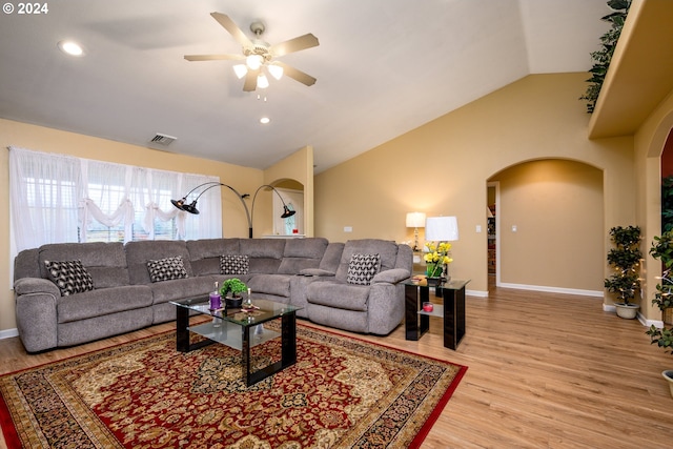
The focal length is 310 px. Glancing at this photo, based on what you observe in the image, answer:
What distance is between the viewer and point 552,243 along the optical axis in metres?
5.47

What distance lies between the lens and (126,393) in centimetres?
212

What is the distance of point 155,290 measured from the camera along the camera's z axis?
365cm

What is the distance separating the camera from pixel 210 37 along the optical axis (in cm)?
279

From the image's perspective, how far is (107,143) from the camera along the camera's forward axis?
4188mm

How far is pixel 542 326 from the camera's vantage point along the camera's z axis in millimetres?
3549

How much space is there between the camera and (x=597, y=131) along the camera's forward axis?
401 centimetres

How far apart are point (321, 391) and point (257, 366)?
2.21 feet

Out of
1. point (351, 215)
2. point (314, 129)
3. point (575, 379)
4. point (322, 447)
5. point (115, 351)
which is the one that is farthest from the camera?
point (351, 215)

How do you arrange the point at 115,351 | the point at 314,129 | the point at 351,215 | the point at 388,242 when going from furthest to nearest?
1. the point at 351,215
2. the point at 314,129
3. the point at 388,242
4. the point at 115,351

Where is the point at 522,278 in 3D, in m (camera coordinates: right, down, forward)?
(3.45, 1.00, 5.79)

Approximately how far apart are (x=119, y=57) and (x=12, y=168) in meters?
1.91

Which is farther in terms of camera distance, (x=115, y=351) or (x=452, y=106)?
(x=452, y=106)

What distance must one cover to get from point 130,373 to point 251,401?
3.66ft

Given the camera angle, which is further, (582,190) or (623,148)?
(582,190)

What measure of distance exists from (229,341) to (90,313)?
1.64 m

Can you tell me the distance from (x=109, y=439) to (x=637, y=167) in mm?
5767

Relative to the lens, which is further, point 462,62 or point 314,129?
point 314,129

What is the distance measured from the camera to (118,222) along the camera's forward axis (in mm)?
4262

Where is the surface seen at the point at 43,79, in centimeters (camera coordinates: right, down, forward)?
(-274, -136, 292)

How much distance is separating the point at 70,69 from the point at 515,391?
4.53m

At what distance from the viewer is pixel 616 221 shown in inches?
163

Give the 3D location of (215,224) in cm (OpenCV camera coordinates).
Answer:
(-211, 0, 540)
